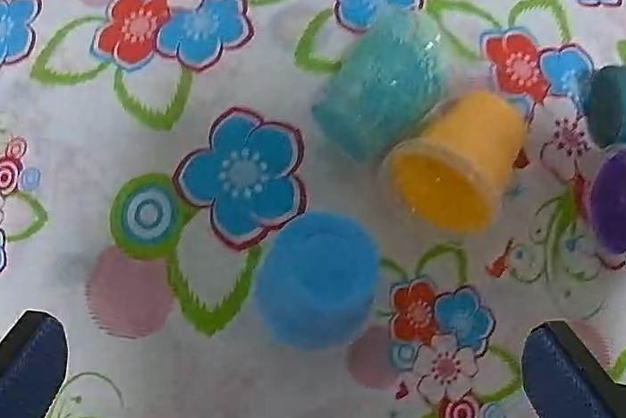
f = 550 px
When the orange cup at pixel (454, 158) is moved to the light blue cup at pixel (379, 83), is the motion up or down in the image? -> up
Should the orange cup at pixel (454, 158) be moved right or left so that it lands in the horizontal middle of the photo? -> left
